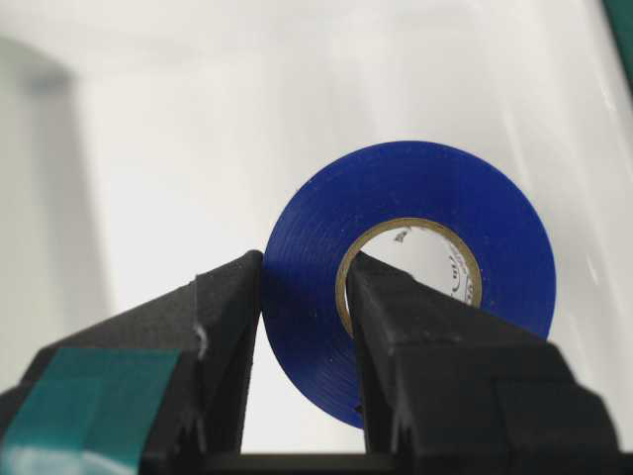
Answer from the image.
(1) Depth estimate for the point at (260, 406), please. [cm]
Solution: 22.2
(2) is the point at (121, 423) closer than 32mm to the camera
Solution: Nope.
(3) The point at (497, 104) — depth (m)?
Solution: 0.249
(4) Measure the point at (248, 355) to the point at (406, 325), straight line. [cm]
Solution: 4.9
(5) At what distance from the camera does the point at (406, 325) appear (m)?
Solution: 0.099
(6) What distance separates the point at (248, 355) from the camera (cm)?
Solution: 13.8
